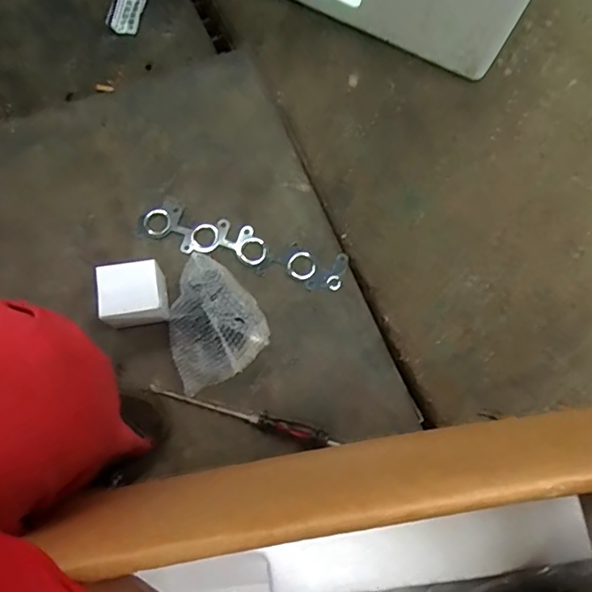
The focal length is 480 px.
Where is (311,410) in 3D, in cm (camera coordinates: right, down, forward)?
(2.2, 16.0, 66.2)

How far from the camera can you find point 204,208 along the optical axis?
0.728 meters

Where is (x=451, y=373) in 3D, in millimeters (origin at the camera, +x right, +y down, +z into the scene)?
(226, 112, 689)

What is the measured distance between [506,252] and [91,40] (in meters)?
0.775

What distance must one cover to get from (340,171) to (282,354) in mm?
308

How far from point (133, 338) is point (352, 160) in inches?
17.00

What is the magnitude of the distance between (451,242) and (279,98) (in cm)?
36.9

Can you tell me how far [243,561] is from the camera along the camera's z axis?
48.2cm

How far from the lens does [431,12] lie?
74.3 centimetres

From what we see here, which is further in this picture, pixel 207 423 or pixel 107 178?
pixel 107 178

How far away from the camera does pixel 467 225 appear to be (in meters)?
0.728

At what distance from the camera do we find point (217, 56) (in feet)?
2.624

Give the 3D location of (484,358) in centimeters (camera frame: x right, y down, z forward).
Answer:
(27.2, 9.1, 68.9)

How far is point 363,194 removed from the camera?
74.2 centimetres

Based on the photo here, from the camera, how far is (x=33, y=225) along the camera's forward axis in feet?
2.429

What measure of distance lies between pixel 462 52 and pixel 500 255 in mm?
334

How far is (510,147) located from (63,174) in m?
0.700

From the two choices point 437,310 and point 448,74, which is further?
point 448,74

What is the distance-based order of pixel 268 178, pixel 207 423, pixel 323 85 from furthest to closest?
1. pixel 323 85
2. pixel 268 178
3. pixel 207 423

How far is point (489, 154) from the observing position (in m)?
0.759

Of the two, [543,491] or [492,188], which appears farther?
[492,188]

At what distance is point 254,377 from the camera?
659mm

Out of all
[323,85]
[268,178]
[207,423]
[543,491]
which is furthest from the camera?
[323,85]
